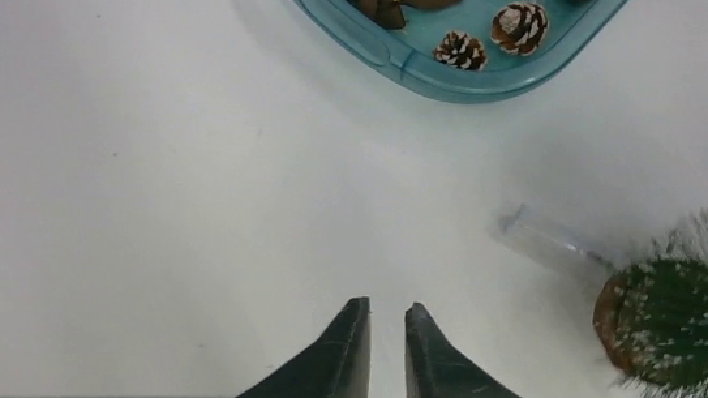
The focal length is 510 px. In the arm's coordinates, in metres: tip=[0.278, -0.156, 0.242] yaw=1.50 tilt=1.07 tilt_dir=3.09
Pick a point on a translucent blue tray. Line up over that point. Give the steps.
Translucent blue tray: at (398, 54)
Where the gripper would land: (402, 338)
Offset right in the image ≈ 0.002 m
Offset up in the image ≈ 0.171 m
Image right, in the arm's axes = (cos(yaw), sin(yaw)) = (cos(1.50), sin(1.50)) = (0.071, 0.997)
Image up, in the arm's axes = (-sin(yaw), cos(yaw)) = (-0.997, 0.071)
Move = offset right × image right + offset up × image up = 0.002 × (0.071, 0.997) + 0.171 × (-0.997, 0.071) = (-0.170, 0.014) m
Goal = tip + move = (0.278, -0.156) + (-0.170, 0.014) = (0.108, -0.142) m
Distance to move = √((-0.170)² + 0.014²) = 0.171 m
Lined up to begin with (within 0.02 m)? 0.171 ≥ 0.02, so no
